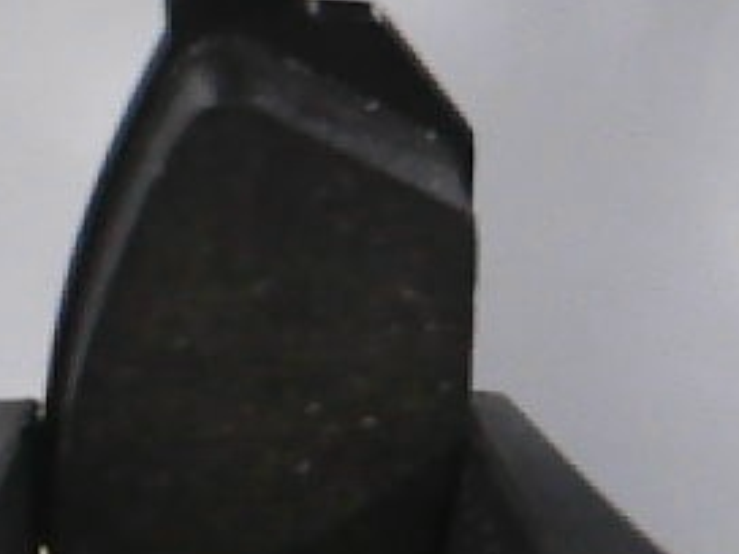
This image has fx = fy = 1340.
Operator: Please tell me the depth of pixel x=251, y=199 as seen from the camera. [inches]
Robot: 5.4 in
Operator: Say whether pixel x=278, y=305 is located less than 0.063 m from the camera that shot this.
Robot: no
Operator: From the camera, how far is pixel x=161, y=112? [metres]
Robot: 0.137 m
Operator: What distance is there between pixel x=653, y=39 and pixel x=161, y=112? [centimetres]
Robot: 252.9 cm
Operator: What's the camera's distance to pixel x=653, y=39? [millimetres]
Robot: 2565 mm
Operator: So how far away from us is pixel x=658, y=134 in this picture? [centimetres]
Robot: 227.2 cm
